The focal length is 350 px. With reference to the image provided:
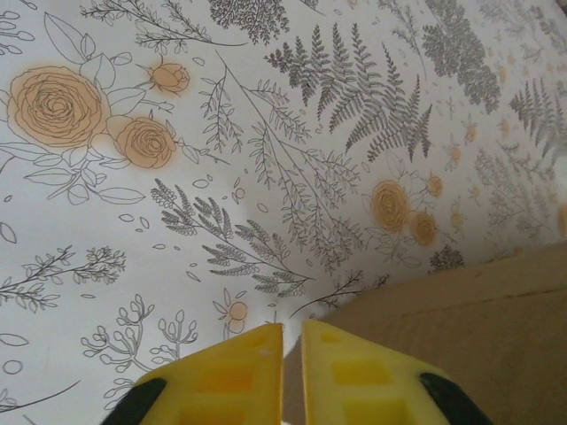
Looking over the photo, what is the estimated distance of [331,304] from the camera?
0.751 feet

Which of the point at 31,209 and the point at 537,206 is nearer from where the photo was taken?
the point at 31,209

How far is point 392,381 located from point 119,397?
153 millimetres

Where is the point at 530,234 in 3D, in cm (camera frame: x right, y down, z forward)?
(25.9, 2.2, 36.3)

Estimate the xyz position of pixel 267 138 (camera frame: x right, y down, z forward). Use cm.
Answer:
(-1.2, -4.6, 21.5)

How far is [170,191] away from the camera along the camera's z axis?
7.21 inches

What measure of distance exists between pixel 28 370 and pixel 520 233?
41.2 centimetres

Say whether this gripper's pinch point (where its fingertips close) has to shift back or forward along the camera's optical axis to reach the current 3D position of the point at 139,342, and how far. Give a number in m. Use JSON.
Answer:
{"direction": "forward", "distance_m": 0.076}

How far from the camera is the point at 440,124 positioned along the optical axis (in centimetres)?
30.2

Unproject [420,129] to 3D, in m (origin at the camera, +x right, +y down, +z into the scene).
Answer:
(0.112, -0.070, 0.288)

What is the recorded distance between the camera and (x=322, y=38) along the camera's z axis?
24.3cm

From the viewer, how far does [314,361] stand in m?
0.069

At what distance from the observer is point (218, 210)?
0.642 ft

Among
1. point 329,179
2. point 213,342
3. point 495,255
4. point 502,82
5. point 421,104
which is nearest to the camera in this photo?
point 213,342

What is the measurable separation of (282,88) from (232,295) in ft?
0.438

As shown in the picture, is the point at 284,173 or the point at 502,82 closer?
the point at 284,173

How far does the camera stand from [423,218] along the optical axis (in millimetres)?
281

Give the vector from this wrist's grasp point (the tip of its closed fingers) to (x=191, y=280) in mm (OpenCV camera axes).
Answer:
(-53, 2, 91)

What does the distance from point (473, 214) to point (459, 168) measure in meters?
0.045

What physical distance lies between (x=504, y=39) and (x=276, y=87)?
0.997 feet

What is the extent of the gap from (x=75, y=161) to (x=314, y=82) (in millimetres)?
154

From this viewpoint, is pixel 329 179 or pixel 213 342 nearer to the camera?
pixel 213 342

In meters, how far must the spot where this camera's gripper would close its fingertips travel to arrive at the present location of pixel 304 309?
0.128

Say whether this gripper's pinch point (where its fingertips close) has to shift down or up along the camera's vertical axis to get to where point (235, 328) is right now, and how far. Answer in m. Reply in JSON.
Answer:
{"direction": "down", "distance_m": 0.031}

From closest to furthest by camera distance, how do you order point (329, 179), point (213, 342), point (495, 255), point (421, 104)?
1. point (213, 342)
2. point (329, 179)
3. point (421, 104)
4. point (495, 255)

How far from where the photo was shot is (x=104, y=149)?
169 millimetres

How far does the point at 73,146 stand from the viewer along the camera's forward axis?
0.533ft
